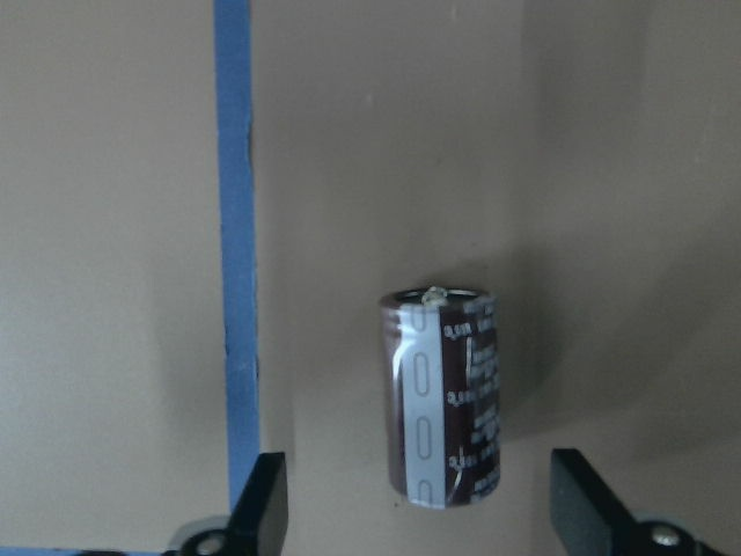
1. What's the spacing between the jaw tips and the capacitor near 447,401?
4.4 cm
